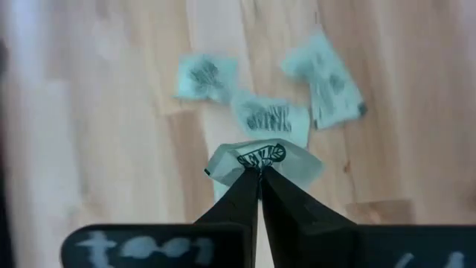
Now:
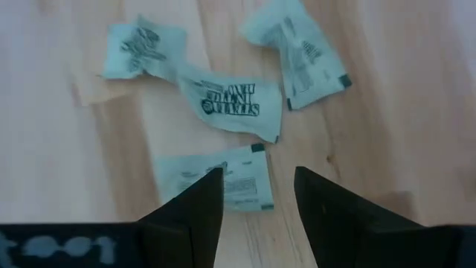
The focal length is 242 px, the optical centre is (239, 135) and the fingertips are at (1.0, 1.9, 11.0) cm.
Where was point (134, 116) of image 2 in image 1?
[198, 127]
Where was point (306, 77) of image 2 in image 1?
[330, 104]
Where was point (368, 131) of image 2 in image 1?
[380, 150]
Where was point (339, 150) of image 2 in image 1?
[355, 163]
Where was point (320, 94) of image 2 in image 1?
[342, 118]
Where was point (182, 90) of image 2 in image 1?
[233, 110]
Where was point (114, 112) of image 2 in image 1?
[183, 124]
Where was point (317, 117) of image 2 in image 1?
[338, 135]
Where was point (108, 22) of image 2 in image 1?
[179, 54]
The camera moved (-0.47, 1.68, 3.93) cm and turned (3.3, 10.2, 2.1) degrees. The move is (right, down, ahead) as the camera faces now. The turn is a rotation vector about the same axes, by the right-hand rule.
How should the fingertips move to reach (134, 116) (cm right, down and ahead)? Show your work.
Match in image 1: (198, 127)
Lens distortion: small
Corrected for the turn = (198, 127) rotated by (-3.3, -10.2, -2.1) degrees = (152, 143)
Parallax in y = 143 - 116 = 27 px
Pixels from centre = 143 - 135 = 8 px
Depth = (focal length * move down - pixels from centre * move ahead) / parallax = (242 * 1.68 - 8 * 3.93) / 27 = (406.56 - 31.44) / 27 = 375.12 / 27 = 13.9 cm
Right of the camera = (x - centre x) * depth / focal length = (134 - 239) * 13.9 / 242 = -6.0 cm
Down from the camera = (y - centre y) * depth / focal length = (116 - 135) * 13.9 / 242 = -1.1 cm
From the fingertips = (right, down, depth) - fingertips = (-6.0, -1.1, 13.9) - (1.0, 1.9, 11.0) = (-7.0, -3.0, 2.9) cm
If I closed now, would that point be between the fingertips? no
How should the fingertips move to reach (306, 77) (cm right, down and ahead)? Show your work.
Match in image 1: (330, 104)
Lens distortion: small
Corrected for the turn = (330, 104) rotated by (-3.3, -10.2, -2.1) degrees = (282, 117)
Parallax in y = 117 - 77 = 40 px
Pixels from centre = 117 - 135 = -18 px
Depth = (focal length * move down - pixels from centre * move ahead) / parallax = (242 * 1.68 - (-18) * 3.93) / 40 = (406.56 - (-70.74)) / 40 = 477.3 / 40 = 11.9 cm
Right of the camera = (x - centre x) * depth / focal length = (306 - 239) * 11.9 / 242 = 3.3 cm
Down from the camera = (y - centre y) * depth / focal length = (77 - 135) * 11.9 / 242 = -2.9 cm
From the fingertips = (right, down, depth) - fingertips = (3.3, -2.9, 11.9) - (1.0, 1.9, 11.0) = (2.3, -4.8, 0.9) cm
If I closed now, would that point be between the fingertips? no
